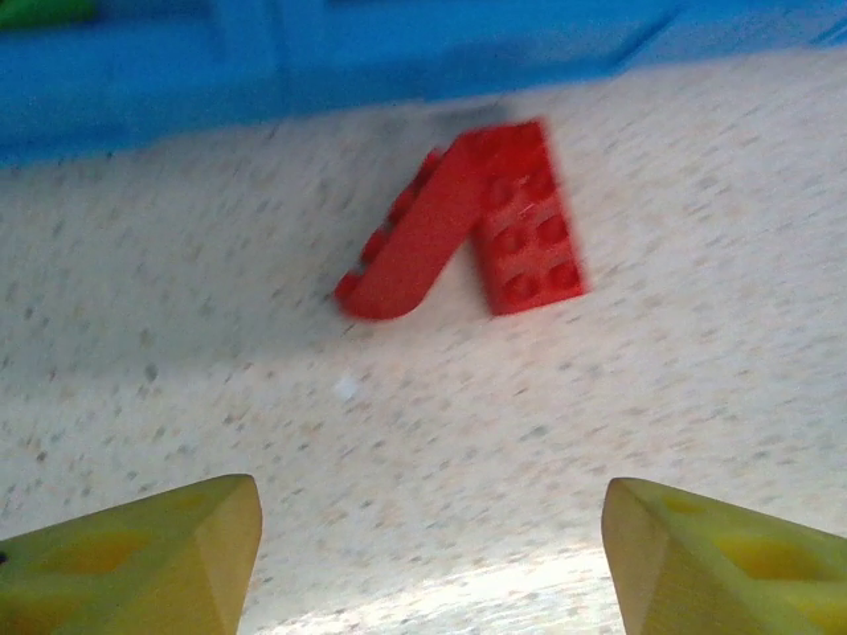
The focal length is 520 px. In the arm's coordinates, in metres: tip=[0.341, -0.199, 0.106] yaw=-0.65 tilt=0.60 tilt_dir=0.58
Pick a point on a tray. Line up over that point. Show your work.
Tray: at (199, 93)
Where the gripper would land: (375, 437)
Offset right in the picture ≈ -0.051 m
Offset up in the picture ≈ 0.092 m
Picture right, in the arm's axes = (cos(yaw), sin(yaw)) = (cos(-0.65), sin(-0.65)) = (0.796, -0.605)
Picture up, in the arm's axes = (-sin(yaw), cos(yaw)) = (0.605, 0.796)
Move = offset right × picture right + offset up × picture up = -0.051 × (0.796, -0.605) + 0.092 × (0.605, 0.796) = (0.015, 0.104) m
Target = tip + move = (0.341, -0.199) + (0.015, 0.104) = (0.356, -0.095) m
Distance to move = √(0.015² + 0.104²) = 0.105 m
Lined up already (within 0.02 m)? 0.105 ≥ 0.02, so no
